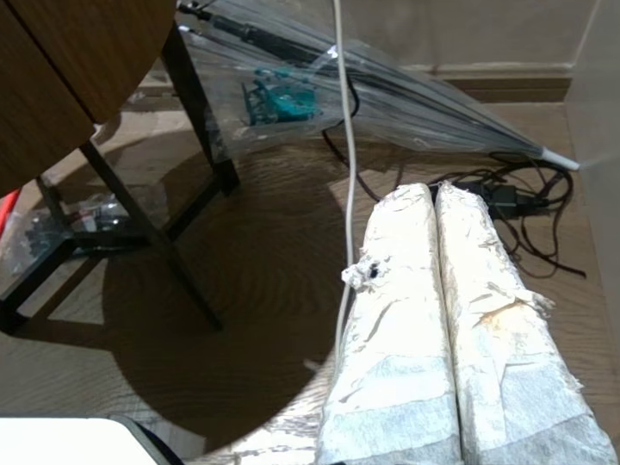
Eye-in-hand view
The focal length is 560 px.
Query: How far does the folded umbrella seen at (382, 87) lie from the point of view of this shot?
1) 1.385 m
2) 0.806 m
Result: 2)
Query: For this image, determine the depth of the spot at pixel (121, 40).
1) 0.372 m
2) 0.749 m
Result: 1)
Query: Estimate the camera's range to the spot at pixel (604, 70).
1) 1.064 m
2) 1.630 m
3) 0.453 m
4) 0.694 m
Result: 4)
